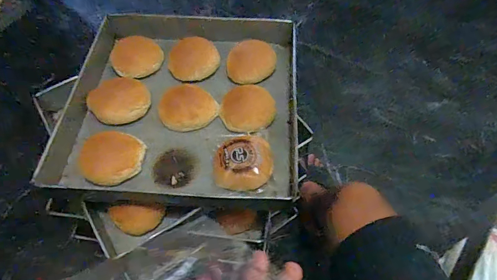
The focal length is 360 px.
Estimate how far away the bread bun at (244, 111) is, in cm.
66.4
